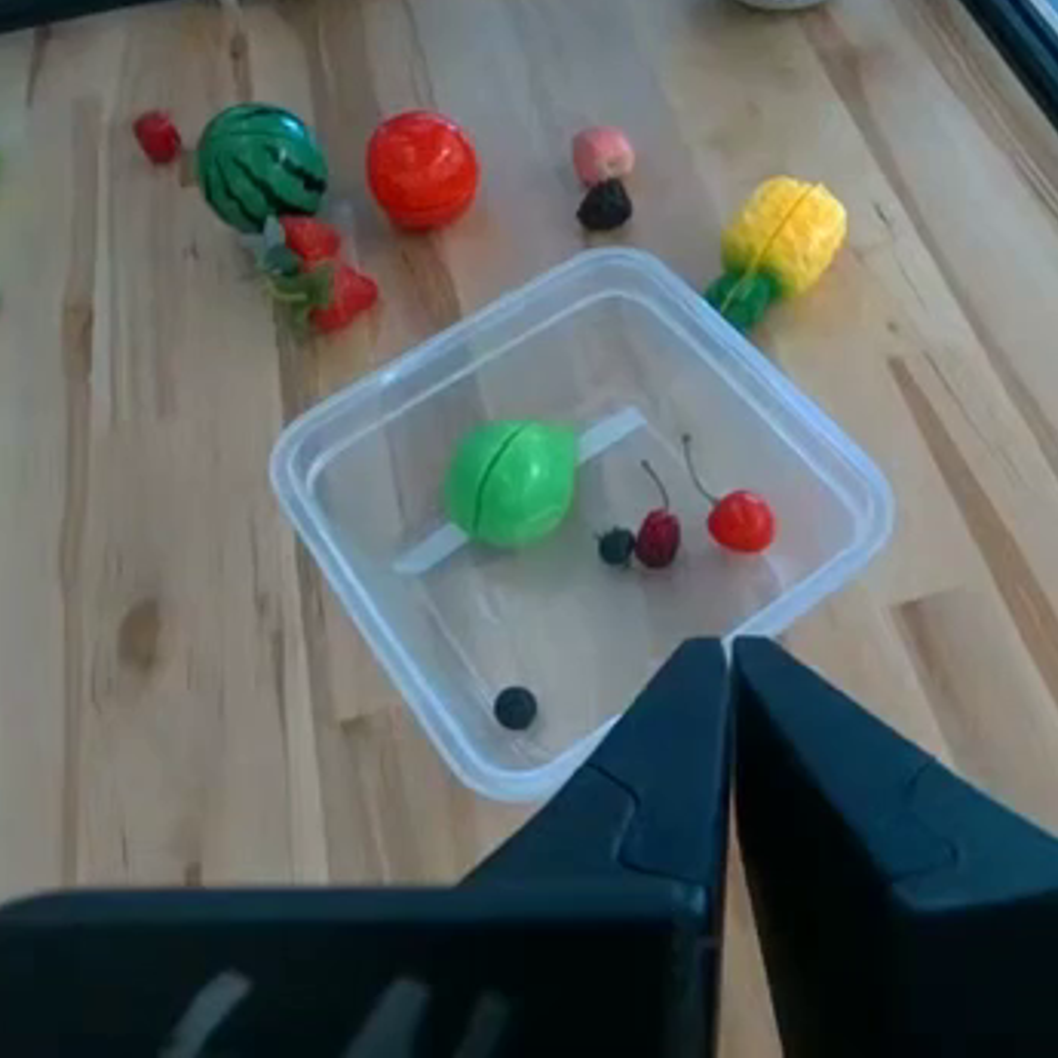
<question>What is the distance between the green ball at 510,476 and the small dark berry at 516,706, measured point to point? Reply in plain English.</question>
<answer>The distance is about 86 mm.</answer>
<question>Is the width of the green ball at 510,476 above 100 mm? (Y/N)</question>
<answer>N.</answer>
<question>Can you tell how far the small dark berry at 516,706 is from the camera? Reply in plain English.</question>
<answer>Around 365 mm.</answer>
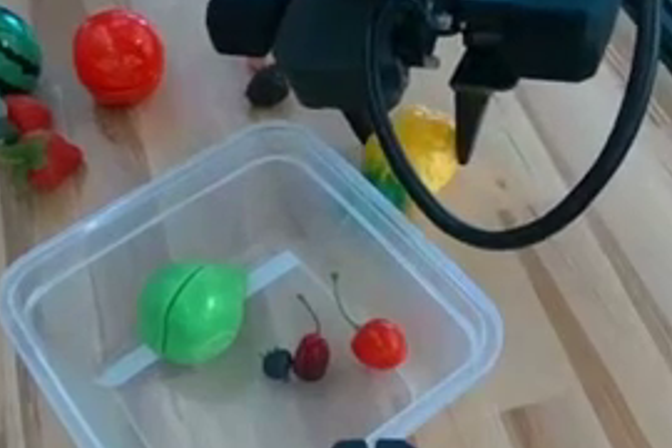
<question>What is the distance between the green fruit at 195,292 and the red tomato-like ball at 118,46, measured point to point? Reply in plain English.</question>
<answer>The distance is about 187 mm.</answer>
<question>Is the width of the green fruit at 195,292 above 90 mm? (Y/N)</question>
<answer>N.</answer>
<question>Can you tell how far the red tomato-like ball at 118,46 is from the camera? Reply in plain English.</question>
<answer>Around 472 mm.</answer>
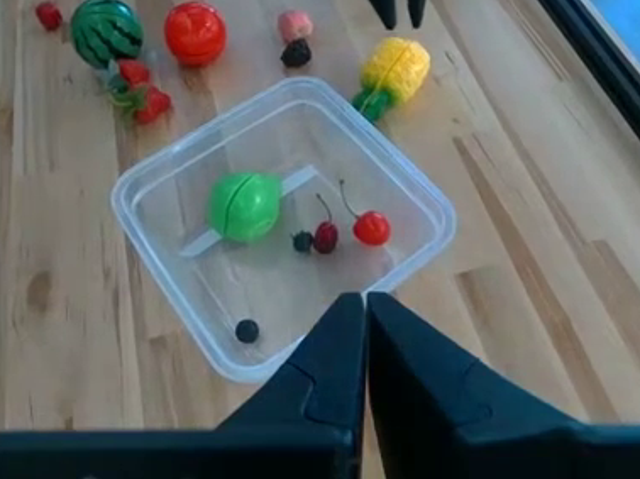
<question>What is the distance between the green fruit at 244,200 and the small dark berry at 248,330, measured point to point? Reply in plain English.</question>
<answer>The distance is about 88 mm.</answer>
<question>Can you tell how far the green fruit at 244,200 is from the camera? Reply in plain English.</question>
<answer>Around 375 mm.</answer>
